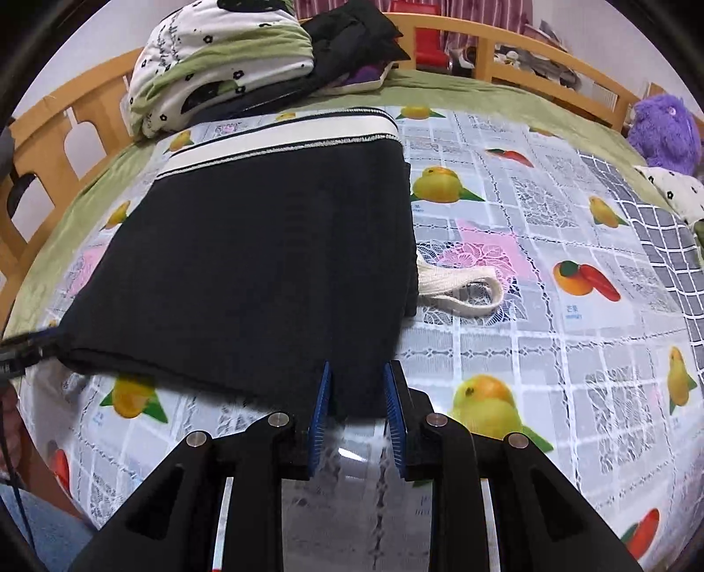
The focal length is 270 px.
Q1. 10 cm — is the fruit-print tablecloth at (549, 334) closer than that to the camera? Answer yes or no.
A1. No

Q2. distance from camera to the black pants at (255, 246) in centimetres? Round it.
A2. 16 cm

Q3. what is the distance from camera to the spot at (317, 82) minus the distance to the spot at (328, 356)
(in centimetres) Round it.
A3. 33 cm

